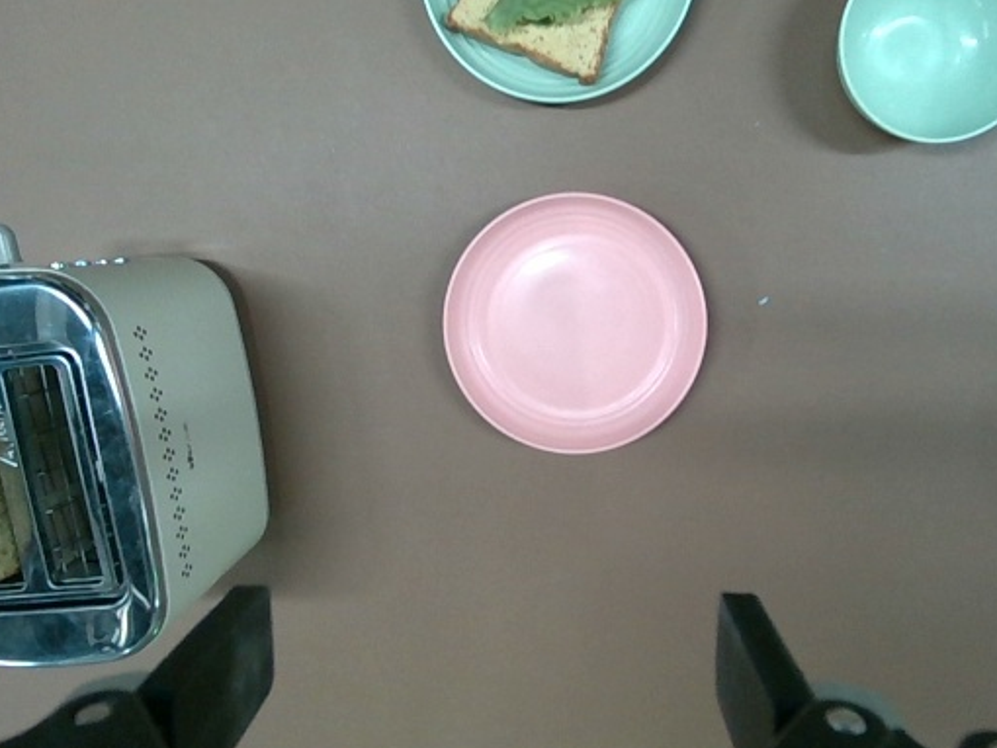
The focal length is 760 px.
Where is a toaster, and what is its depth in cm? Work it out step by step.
Pixel: (104, 370)
Endpoints: (65, 262), (118, 657)
Apparent size = sqrt((118 - 65)**2 + (657 - 262)**2) = 399 px
Real size ~ 25.4 cm
Depth = focal length * real size / apparent size = 760 * 25.4 / 399 = 48.4 cm
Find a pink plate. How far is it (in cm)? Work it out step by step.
Pixel: (573, 319)
Endpoints: (444, 323), (706, 323)
Apparent size = 706 - 444 = 262 px
Real size ~ 20.1 cm
Depth = focal length * real size / apparent size = 760 * 20.1 / 262 = 58.3 cm
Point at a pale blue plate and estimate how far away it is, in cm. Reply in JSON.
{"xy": [651, 12], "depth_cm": 54.5}
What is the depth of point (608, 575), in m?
0.62
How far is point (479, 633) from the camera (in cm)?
64.0
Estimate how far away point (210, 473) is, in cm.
52.5
